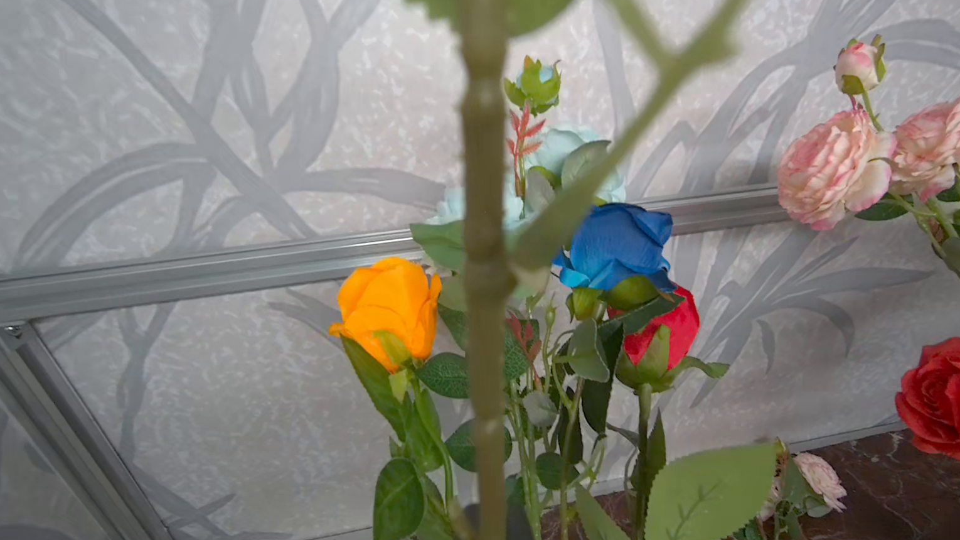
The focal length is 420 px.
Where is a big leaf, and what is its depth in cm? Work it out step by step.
Location: (711, 487)
Endpoints: (646, 521), (774, 470)
Size in the image = √((774 − 646)² + (521 − 470)²) = 138 px
Actual size ≈ 5.7 cm
Depth = focal length × actual size / size in the image = 420 × 5.7 / 138 = 17.3 cm
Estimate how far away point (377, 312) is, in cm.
23.1
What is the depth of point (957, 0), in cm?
41.4
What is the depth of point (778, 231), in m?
0.503
